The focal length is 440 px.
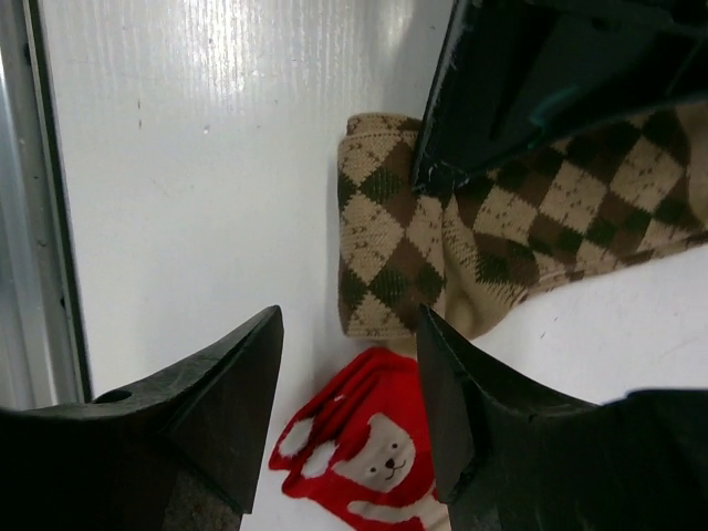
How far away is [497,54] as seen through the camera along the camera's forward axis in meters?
0.129

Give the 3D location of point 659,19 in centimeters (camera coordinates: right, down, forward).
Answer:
(7.5, -6.2, 10.9)

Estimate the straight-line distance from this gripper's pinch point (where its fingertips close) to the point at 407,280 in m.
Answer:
0.030

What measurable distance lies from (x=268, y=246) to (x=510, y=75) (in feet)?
0.390

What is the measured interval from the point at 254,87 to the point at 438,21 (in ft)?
0.266

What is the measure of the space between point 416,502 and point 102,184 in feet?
0.678

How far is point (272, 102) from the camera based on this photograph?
0.598ft

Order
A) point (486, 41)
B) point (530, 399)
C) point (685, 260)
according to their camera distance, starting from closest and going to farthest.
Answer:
point (530, 399) < point (486, 41) < point (685, 260)

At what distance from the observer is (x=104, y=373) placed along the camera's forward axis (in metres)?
0.204

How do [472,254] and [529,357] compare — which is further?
[529,357]

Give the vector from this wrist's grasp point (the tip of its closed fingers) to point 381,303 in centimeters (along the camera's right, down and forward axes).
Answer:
(1.2, -0.3, 1.6)

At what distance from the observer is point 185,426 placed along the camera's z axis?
0.235ft

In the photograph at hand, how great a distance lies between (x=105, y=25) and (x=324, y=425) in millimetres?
191

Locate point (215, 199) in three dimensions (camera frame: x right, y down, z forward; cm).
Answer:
(-6.5, -2.8, 19.0)

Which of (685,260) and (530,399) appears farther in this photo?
(685,260)

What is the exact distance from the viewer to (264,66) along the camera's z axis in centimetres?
17.9

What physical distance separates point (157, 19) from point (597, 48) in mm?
162

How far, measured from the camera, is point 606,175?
0.186 m

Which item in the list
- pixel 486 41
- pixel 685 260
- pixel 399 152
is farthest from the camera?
pixel 685 260

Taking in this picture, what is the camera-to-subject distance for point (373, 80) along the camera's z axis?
0.183 meters

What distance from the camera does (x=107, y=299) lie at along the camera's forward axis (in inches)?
7.74

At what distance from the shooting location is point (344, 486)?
0.706 ft

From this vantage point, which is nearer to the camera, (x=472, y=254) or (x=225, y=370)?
(x=225, y=370)

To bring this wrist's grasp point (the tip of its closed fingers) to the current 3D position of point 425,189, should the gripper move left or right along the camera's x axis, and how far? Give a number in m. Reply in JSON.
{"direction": "right", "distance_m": 0.030}

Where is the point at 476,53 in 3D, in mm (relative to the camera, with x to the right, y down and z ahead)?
(34, -63, 129)

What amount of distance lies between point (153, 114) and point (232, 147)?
0.035 meters

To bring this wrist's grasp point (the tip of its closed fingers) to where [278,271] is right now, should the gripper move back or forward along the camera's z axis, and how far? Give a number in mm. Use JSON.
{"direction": "forward", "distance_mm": 49}
